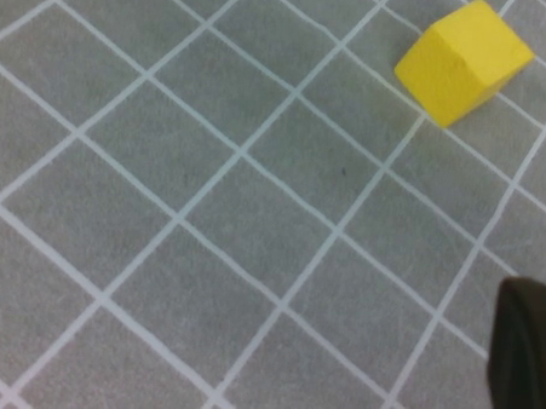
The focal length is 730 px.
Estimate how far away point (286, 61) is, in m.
0.318
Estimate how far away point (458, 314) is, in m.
0.283
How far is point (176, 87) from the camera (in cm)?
29.4
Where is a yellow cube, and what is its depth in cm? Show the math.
Position in the image: (470, 52)
Endpoints: (418, 100), (503, 22)
Size in the image = √((503 - 418)² + (100 - 22)²) = 115 px
Real size ≈ 4.9 cm
Depth = focal length · real size / size in the image = 730 · 4.9 / 115 = 31.1 cm
